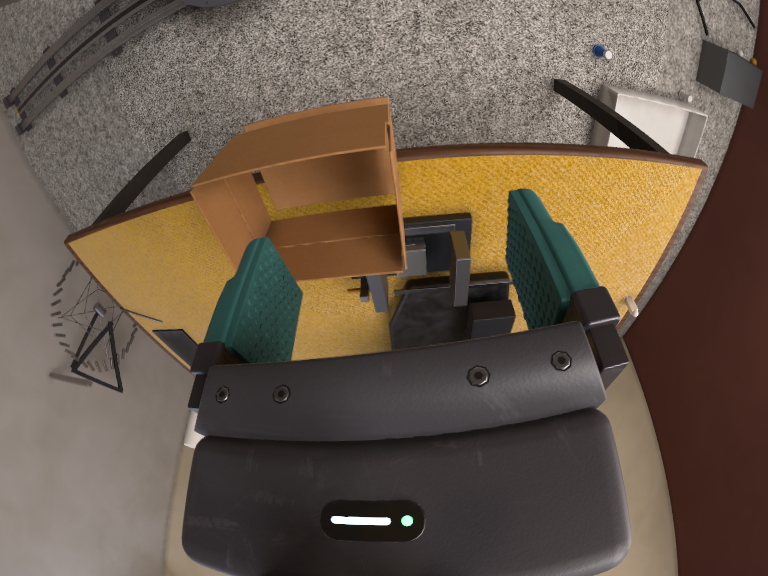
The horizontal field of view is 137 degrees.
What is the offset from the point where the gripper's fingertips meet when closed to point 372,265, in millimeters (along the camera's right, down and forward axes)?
(-19, -14, 315)

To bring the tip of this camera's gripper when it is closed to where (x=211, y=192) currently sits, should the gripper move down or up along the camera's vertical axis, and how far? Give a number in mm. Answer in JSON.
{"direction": "up", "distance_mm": 108}

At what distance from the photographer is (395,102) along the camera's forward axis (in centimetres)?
106.6

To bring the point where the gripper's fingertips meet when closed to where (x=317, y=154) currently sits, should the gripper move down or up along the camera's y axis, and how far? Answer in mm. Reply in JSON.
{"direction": "up", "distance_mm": 119}

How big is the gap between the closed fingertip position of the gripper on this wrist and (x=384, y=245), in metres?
0.342

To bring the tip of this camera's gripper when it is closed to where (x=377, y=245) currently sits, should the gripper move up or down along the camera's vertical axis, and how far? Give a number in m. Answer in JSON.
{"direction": "up", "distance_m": 0.046}

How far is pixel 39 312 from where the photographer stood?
113.0 cm

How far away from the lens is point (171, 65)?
0.855m

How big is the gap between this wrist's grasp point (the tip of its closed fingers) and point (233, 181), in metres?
0.392

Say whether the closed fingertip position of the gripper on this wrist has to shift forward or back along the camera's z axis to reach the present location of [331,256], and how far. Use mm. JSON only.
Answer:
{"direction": "forward", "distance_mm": 339}

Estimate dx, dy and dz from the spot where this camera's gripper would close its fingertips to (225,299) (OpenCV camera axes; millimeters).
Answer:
(-59, 21, -27)

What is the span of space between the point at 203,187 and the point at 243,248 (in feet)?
0.404

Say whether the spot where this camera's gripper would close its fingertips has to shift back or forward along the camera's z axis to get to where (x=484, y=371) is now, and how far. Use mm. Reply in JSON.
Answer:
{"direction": "back", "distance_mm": 70}

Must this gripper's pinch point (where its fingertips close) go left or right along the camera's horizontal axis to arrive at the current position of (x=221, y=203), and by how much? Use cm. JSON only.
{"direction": "left", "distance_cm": 22.5}

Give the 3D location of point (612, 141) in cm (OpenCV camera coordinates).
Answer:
(103.1, -66.1, 109.1)

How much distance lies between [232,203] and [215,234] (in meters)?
0.069

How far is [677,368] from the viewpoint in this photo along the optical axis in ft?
5.280

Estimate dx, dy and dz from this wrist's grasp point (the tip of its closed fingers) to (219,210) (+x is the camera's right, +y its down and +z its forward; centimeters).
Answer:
(-22.5, -8.8, 25.6)

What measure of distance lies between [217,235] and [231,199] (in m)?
0.069

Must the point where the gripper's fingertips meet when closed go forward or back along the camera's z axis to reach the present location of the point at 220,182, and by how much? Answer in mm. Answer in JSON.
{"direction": "forward", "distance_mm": 258}
